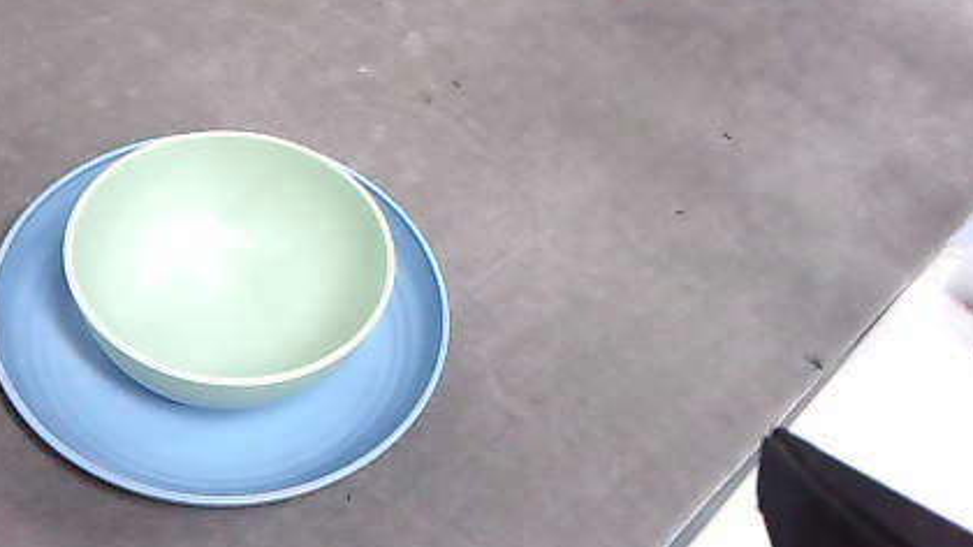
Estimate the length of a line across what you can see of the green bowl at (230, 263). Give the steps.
Physical span ≈ 13.9 cm
Edge pixels: (97, 341), (357, 185)
Apparent span = √((357 - 97)² + (341 - 185)²) = 303 px
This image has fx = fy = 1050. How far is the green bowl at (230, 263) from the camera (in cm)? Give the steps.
Depth = focal length × physical span / apparent span = 1050 × 13.9 / 303 = 48.2 cm
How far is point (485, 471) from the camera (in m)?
0.455
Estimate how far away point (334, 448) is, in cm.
44.0
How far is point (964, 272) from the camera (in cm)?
58.5
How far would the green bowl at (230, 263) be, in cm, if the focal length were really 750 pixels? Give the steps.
Depth = focal length × physical span / apparent span = 750 × 13.9 / 303 = 34.4 cm
